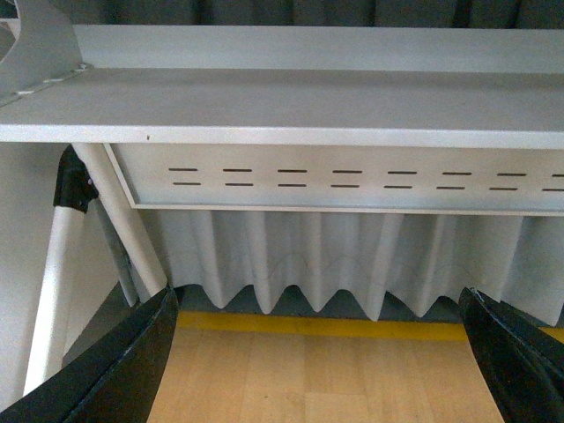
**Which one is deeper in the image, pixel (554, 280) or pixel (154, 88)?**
pixel (554, 280)

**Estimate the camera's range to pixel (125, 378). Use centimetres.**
7.3

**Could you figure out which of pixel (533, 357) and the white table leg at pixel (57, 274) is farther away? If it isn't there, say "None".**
white table leg at pixel (57, 274)

